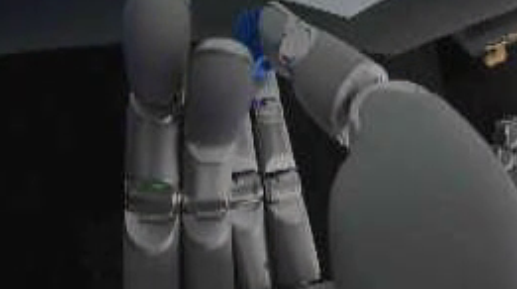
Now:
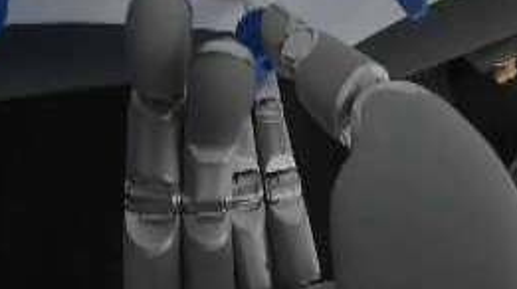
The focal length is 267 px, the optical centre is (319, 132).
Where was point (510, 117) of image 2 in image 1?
[500, 100]
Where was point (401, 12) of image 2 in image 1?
out of view
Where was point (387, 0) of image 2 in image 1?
out of view
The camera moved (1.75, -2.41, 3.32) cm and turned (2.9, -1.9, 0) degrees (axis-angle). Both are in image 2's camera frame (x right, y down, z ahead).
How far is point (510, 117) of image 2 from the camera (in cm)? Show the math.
Same point in image 1: (500, 100)
Lens distortion: too large to triangulate
Estimated depth: about 241.9 cm
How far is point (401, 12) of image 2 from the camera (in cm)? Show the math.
Same point in image 1: out of view, so can't triangulate
Estimated depth: about 22.3 cm
